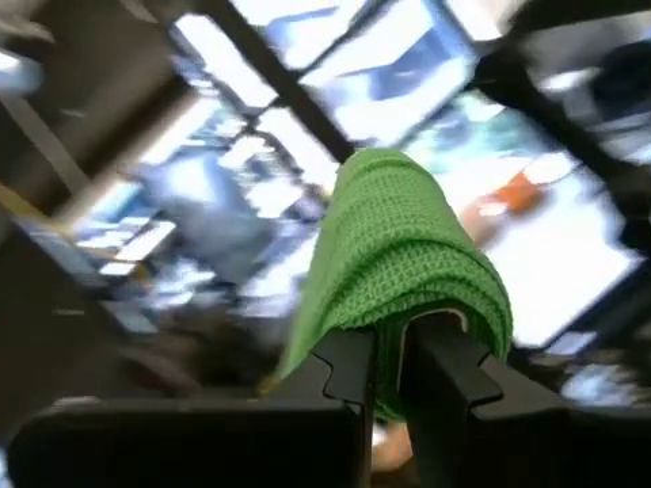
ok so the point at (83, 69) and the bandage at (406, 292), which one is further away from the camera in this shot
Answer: point at (83, 69)
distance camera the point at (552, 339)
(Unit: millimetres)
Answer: 623
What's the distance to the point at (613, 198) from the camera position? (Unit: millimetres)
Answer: 545
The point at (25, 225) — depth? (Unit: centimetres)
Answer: 316.5
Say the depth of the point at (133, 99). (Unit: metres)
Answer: 3.063
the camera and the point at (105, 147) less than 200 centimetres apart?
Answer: no
